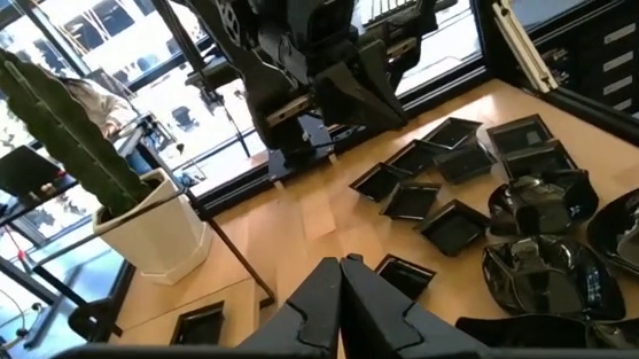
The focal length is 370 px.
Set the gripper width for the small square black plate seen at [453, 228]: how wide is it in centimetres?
5.5

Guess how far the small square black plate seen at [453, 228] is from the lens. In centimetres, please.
39.8

